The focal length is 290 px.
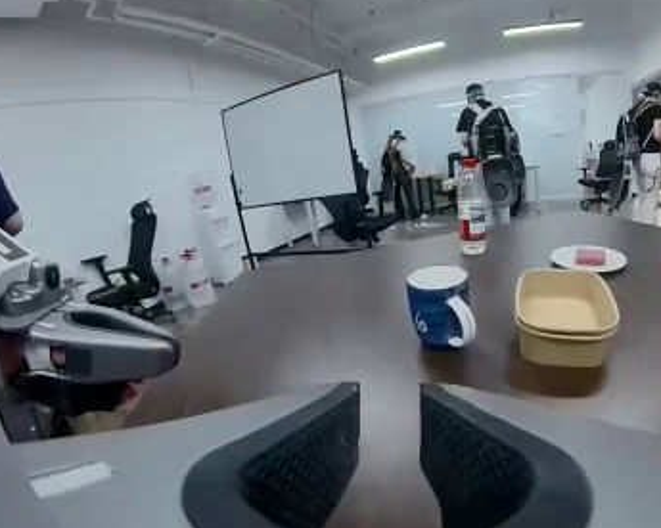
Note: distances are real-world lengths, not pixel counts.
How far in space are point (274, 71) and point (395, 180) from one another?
2.65m

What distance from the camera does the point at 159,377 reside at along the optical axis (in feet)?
1.39

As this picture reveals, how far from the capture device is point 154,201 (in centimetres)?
283.9

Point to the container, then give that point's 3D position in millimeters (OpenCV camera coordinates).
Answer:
(566, 312), at (318, 76, 316)

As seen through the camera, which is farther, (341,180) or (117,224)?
(117,224)

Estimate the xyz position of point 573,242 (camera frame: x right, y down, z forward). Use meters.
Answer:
(0.598, -0.043, 0.561)

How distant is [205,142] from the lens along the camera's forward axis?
3.30 m

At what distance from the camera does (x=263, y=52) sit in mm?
3384

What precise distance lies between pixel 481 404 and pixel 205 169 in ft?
12.37

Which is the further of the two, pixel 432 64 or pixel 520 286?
pixel 432 64

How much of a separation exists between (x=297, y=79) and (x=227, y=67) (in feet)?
4.83

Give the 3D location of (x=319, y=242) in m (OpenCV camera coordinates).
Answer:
(-0.179, -0.330, 4.420)

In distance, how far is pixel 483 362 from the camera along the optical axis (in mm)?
306

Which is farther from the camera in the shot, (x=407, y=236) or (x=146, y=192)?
(x=407, y=236)

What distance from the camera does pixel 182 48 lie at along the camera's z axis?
2.85 meters

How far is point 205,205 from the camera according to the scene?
3.12 m

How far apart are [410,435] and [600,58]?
20.527 ft

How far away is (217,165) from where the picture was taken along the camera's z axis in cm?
343.8

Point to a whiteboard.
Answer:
[290,163]
